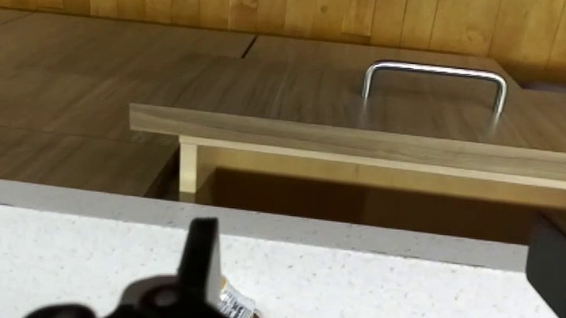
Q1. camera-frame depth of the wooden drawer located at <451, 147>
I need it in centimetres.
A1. 38.7 centimetres.

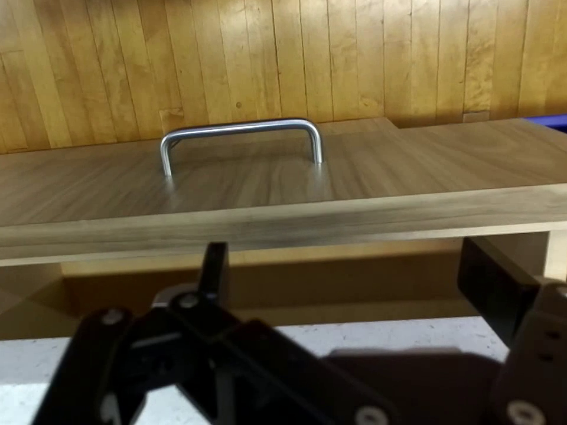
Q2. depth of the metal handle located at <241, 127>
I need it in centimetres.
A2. 27.6 centimetres.

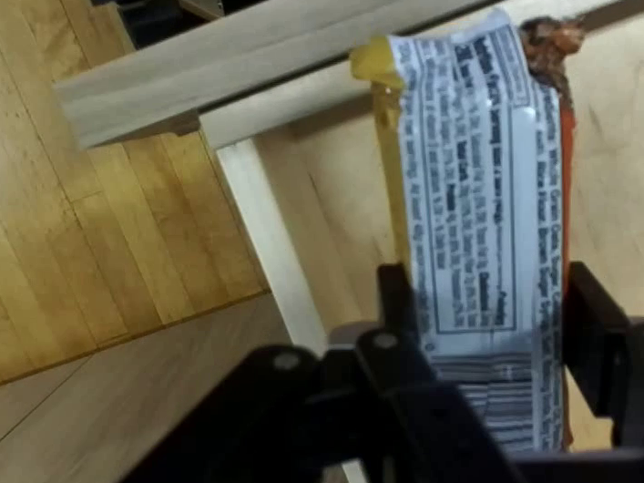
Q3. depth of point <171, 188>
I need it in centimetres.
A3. 103.0 centimetres.

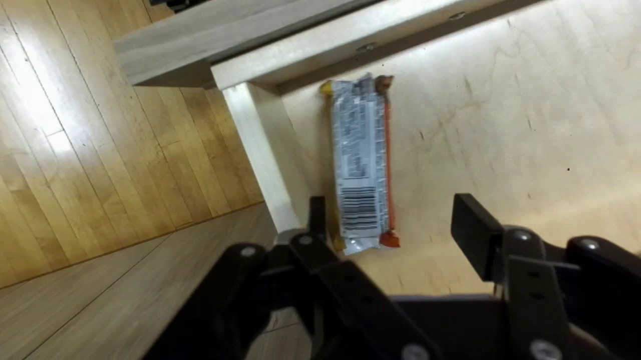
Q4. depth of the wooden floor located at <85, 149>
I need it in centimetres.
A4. 101.0 centimetres.

